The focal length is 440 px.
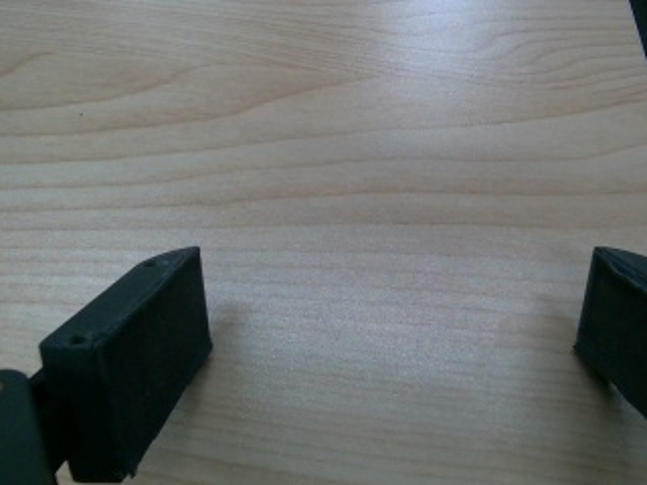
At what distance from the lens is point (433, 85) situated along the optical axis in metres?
0.14

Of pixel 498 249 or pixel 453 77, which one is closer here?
pixel 498 249

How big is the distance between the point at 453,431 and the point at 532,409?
1.8 cm

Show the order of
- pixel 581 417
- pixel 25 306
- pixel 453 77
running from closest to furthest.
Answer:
1. pixel 581 417
2. pixel 25 306
3. pixel 453 77

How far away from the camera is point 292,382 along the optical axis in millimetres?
98

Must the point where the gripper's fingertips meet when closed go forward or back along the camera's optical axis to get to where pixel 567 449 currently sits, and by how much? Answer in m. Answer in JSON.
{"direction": "back", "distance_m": 0.025}

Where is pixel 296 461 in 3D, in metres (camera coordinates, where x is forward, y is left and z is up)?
(0.090, 0.005, -0.045)

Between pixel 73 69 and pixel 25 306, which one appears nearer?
pixel 25 306

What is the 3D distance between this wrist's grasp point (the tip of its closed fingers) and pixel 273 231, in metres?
0.03

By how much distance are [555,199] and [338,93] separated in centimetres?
7.1

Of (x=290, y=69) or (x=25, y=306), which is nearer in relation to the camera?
(x=25, y=306)

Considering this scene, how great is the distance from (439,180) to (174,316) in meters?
0.08

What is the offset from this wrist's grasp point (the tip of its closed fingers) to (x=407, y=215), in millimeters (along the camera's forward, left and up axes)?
(4, -5, 14)

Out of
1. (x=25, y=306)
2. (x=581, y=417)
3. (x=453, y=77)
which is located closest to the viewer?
(x=581, y=417)

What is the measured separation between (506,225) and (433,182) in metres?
0.02

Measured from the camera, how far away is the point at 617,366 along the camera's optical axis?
73mm

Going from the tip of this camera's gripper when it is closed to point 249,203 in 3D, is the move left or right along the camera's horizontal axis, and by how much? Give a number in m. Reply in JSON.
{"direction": "left", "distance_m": 0.037}

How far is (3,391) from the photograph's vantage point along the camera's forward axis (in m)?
0.06

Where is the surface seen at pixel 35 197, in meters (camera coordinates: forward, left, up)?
(0.126, 0.078, 0.012)

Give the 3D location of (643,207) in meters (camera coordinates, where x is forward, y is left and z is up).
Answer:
(0.110, -0.085, 0.009)

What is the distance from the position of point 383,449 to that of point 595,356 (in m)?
0.05

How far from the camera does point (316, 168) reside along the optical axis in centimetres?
12.4

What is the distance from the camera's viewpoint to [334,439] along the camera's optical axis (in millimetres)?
91

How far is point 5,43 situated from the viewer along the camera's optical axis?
0.518 ft

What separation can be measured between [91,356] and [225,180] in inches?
2.84

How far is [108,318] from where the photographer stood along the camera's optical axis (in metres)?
0.07

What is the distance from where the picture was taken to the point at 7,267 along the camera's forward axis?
0.12m
